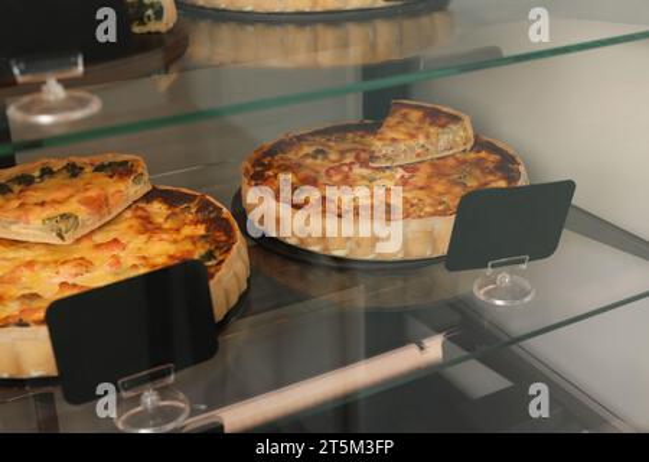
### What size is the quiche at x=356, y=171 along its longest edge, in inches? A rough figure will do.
10 inches

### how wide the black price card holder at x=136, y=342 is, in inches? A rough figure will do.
4 inches

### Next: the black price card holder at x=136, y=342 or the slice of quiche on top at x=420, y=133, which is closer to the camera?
the black price card holder

